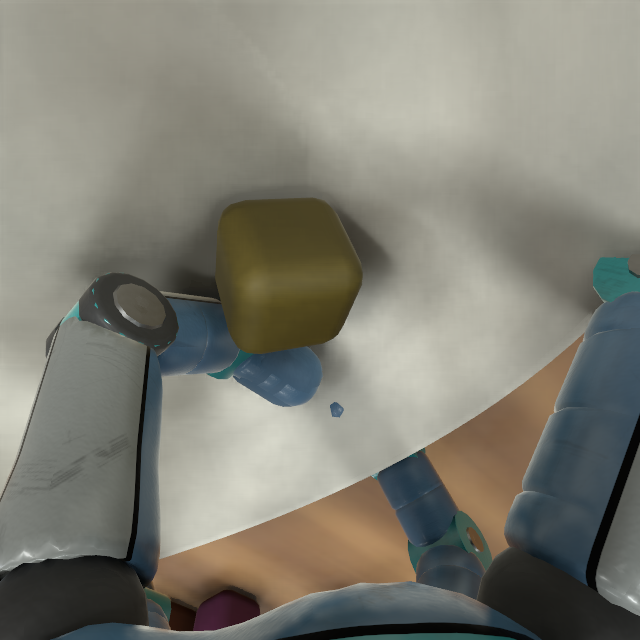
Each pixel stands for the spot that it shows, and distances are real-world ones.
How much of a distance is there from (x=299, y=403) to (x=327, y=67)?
0.069 meters

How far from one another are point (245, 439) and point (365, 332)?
0.044 meters

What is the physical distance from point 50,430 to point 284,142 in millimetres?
52

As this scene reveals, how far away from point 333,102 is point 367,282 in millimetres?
41

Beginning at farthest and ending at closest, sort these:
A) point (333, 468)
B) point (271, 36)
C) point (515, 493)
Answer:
point (515, 493) → point (333, 468) → point (271, 36)

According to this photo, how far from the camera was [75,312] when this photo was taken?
6.7 centimetres

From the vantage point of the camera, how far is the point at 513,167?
62 mm

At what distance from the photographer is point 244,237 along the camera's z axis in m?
0.069

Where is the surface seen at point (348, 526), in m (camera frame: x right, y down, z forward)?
(0.010, 0.076, 0.163)

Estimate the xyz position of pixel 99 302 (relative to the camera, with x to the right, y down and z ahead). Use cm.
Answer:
(-3.2, -0.3, 6.4)

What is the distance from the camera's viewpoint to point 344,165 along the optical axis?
75 millimetres

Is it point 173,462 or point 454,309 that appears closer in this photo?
point 454,309

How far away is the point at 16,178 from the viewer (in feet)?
0.201

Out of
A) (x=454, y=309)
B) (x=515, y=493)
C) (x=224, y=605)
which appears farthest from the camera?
(x=224, y=605)

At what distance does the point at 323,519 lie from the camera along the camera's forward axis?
0.160 meters

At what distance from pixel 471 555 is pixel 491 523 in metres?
0.070

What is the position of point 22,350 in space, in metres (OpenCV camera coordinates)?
(-0.061, 0.006, 0.090)

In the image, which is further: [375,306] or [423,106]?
[375,306]

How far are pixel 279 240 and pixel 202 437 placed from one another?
70mm

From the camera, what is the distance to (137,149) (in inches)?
2.50

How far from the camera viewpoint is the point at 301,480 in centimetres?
11.4

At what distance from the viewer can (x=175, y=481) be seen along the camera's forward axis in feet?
0.376

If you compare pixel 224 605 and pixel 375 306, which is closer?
pixel 375 306
